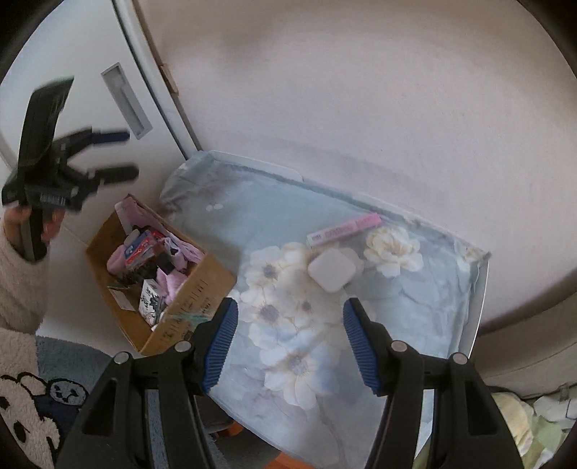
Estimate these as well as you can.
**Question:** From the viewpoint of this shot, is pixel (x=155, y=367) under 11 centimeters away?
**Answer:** Yes

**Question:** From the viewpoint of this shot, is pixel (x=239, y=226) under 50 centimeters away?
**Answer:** Yes

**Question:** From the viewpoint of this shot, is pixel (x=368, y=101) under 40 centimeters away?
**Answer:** Yes

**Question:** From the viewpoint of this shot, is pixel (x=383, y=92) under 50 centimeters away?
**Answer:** Yes

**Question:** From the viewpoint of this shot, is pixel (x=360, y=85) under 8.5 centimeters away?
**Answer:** No

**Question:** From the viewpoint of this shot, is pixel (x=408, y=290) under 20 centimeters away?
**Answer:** No

